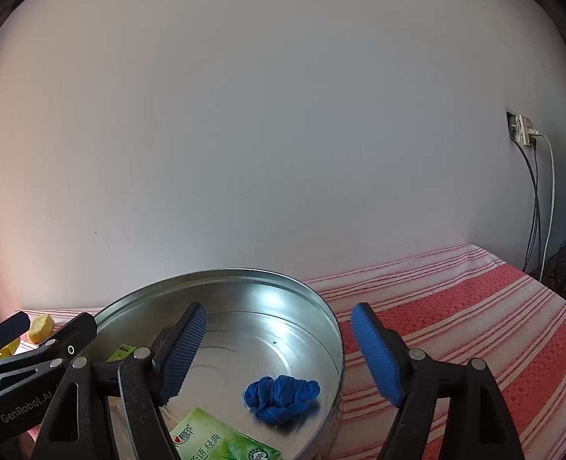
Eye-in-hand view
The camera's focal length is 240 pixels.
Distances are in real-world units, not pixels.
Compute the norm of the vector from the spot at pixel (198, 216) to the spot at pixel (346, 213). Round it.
21 cm
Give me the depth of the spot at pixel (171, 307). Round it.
27 cm
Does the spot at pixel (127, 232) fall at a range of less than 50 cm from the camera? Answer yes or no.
yes
